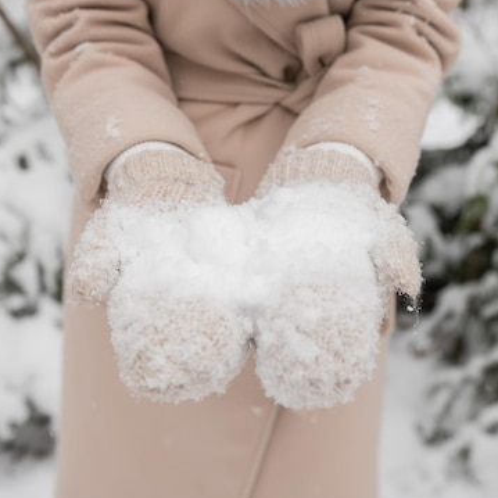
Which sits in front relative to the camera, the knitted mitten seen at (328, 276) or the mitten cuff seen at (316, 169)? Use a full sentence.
Of the knitted mitten seen at (328, 276) and the mitten cuff seen at (316, 169), nearest the camera position is the knitted mitten.
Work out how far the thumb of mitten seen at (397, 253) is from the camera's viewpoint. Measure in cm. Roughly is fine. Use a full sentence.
In camera coordinates, the thumb of mitten seen at (397, 253) has a depth of 73cm.
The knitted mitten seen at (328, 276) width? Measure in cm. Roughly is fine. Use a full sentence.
Side to side, the width of the knitted mitten seen at (328, 276) is about 11cm.
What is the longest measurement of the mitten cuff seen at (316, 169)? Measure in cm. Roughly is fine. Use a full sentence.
Along its longest axis, the mitten cuff seen at (316, 169) measures 9cm.
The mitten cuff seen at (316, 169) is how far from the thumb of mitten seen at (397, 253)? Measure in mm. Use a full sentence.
The direct distance between the thumb of mitten seen at (397, 253) and the mitten cuff seen at (316, 169) works out to 124mm.
